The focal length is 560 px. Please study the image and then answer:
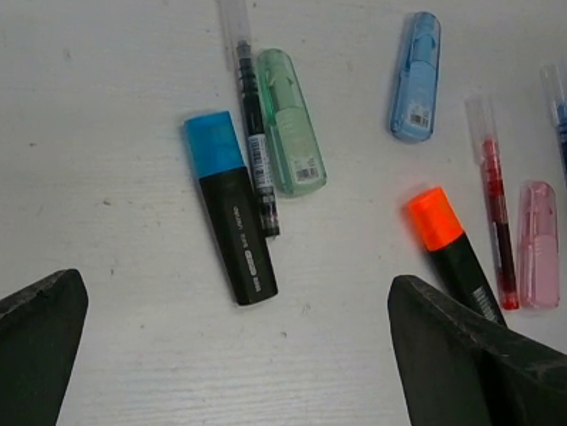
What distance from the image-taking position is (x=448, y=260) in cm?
34.2

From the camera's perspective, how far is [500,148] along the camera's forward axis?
387 mm

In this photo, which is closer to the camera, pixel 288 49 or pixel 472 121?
pixel 288 49

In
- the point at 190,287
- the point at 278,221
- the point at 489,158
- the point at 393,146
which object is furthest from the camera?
the point at 489,158

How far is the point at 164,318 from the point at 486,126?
0.247 meters

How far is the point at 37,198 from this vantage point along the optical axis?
27.6cm

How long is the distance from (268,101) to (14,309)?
0.231m

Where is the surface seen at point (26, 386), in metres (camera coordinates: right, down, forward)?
(-0.053, 0.036, 0.111)

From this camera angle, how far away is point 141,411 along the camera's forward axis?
0.929 feet

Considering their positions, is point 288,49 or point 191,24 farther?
point 288,49

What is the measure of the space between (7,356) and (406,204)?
0.285 metres

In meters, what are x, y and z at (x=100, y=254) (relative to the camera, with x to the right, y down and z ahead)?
(-0.095, 0.021, 0.284)

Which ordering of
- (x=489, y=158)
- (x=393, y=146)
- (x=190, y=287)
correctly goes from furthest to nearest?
(x=489, y=158) > (x=393, y=146) > (x=190, y=287)

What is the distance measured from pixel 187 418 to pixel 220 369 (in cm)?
3.0

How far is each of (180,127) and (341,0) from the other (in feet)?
0.440

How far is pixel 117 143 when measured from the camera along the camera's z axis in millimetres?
293

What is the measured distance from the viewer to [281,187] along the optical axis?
32.5cm

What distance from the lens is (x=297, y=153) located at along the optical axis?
31.6 cm

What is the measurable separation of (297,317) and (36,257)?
0.144 meters

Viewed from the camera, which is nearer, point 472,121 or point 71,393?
point 71,393

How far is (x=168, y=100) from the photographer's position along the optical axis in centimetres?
30.6

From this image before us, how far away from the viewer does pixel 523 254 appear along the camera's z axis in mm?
377

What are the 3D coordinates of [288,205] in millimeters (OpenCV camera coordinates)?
(3, -4, 326)
